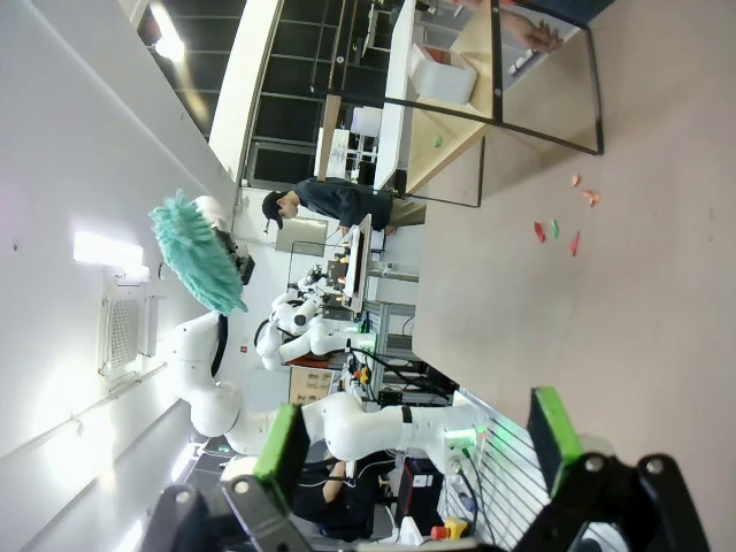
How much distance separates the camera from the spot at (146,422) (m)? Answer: Approximately 3.28 meters.
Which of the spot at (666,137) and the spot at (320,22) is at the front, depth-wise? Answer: The spot at (666,137).
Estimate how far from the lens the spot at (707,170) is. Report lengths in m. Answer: Approximately 0.27 meters.
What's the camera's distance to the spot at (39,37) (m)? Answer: Approximately 1.29 meters.
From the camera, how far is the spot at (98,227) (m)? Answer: Approximately 2.34 meters.
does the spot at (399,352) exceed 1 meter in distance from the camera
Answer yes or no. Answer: Yes.
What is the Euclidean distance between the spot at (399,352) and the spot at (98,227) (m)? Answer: Approximately 2.10 meters.
